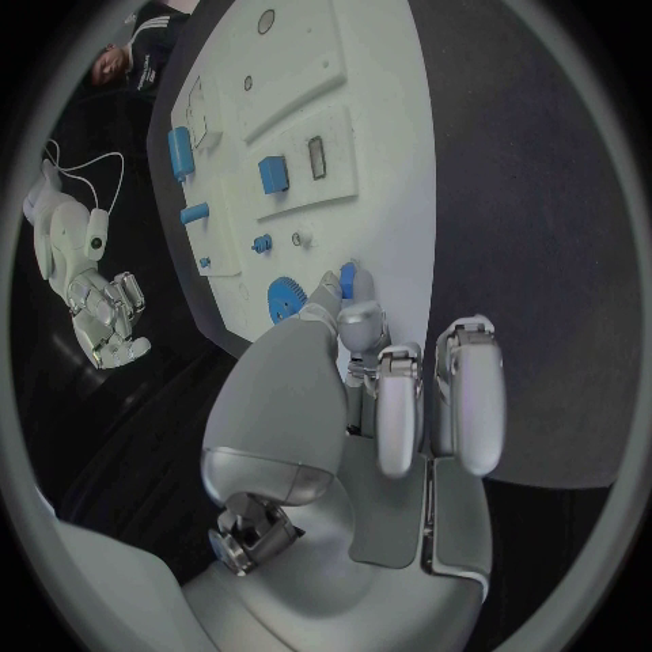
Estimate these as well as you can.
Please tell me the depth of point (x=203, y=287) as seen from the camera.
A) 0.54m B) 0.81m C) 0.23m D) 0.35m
D
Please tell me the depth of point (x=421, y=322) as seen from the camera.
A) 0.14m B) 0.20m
A
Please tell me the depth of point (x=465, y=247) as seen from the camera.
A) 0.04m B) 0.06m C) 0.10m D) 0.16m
C
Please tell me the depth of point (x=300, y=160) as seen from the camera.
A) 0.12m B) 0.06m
A
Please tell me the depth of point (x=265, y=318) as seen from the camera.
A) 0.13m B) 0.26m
B
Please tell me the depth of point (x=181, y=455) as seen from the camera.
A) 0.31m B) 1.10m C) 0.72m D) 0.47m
D
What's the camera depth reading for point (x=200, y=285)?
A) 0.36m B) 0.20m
A
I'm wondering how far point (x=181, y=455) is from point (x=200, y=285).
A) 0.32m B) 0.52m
B
